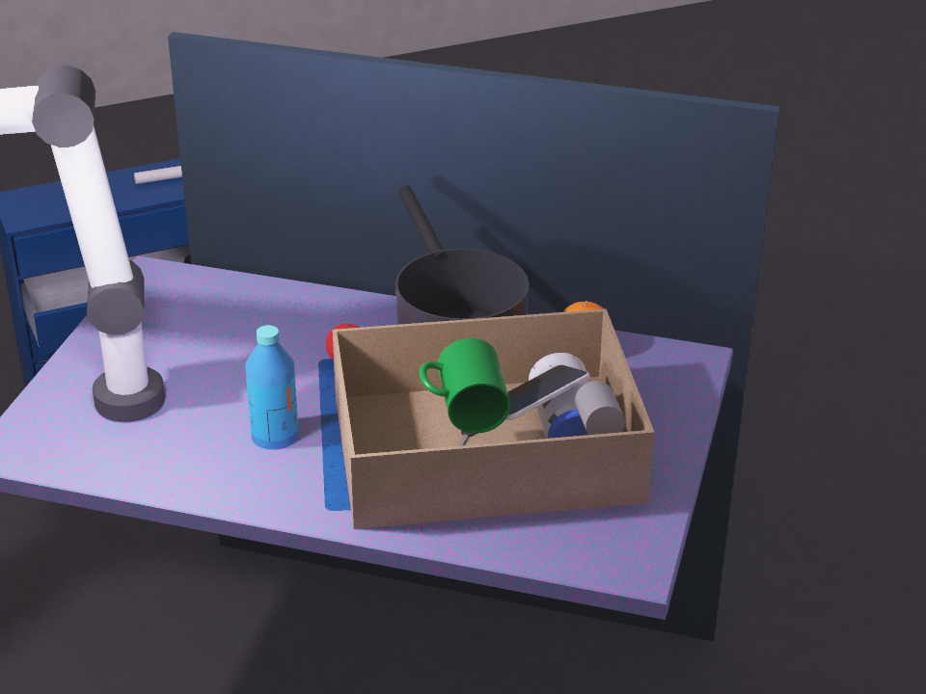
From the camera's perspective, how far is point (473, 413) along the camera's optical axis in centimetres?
229.2

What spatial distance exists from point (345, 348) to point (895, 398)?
1.87 metres

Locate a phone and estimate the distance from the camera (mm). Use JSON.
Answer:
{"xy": [543, 388], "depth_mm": 2310}

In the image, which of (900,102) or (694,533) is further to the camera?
(900,102)

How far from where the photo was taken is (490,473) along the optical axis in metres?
2.20

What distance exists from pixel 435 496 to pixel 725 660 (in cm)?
116.9

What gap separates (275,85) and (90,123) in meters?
0.69

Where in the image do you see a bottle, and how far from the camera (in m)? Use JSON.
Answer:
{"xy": [271, 392], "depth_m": 2.310}

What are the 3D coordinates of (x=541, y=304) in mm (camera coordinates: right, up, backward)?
(136, 74, -2899)

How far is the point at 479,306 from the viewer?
2646mm

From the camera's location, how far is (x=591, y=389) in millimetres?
2258

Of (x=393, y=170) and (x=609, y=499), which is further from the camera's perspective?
(x=393, y=170)

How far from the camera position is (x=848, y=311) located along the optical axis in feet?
13.71

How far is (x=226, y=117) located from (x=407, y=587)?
3.396 ft

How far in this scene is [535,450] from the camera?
2.19 meters

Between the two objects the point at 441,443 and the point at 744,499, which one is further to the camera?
the point at 744,499

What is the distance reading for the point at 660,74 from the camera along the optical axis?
530.8 centimetres

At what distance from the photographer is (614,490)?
7.385ft

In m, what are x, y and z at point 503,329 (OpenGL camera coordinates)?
(0.060, 0.026, -2.437)
